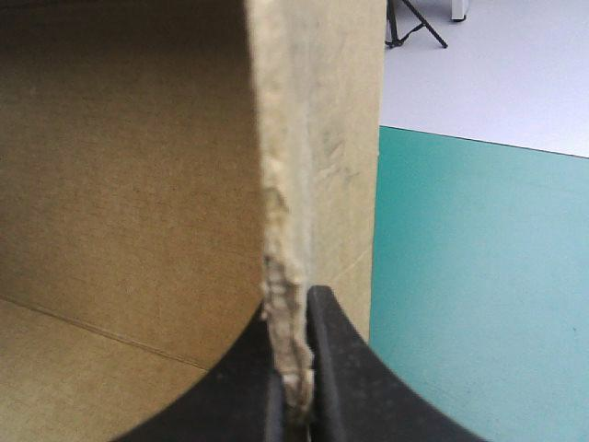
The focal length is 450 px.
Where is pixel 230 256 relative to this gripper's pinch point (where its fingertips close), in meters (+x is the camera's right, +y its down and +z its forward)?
(-0.033, -0.004, 0.106)

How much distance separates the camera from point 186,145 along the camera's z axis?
22.1 centimetres

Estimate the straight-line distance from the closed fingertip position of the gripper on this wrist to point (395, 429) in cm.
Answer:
6.2

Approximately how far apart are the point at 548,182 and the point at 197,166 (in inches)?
18.85

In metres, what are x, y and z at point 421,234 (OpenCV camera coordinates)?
(0.156, 0.042, 0.554)

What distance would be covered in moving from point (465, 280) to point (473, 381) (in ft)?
0.35

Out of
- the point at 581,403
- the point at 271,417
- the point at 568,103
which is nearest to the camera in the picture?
the point at 271,417

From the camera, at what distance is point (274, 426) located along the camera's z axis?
0.208 ft

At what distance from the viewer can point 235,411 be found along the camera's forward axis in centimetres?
6.6

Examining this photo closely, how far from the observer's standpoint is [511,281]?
490 mm

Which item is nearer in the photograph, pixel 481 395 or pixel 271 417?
pixel 271 417

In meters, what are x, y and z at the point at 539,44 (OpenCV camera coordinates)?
(1.024, -0.646, 1.911)

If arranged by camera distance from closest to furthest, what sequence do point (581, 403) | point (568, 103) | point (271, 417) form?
1. point (271, 417)
2. point (581, 403)
3. point (568, 103)

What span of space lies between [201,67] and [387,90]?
1.93m

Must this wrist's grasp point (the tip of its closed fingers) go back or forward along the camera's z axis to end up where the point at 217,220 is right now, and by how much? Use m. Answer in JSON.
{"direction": "forward", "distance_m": 0.103}

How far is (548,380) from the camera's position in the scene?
16.72 inches

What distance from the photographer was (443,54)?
2.07m

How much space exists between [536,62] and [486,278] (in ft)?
5.53

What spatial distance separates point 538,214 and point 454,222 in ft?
0.30

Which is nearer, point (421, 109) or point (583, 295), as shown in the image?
point (583, 295)

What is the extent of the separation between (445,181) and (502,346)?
0.22 meters

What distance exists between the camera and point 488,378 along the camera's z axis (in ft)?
1.44

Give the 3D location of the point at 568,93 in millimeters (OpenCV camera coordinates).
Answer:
(1020, -395, 1706)

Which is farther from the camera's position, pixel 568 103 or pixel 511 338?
pixel 568 103

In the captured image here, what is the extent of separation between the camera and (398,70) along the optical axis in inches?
82.60

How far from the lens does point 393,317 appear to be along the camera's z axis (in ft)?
1.64

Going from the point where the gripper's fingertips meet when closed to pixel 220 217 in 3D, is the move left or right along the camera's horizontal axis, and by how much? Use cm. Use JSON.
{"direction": "left", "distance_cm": 3.8}
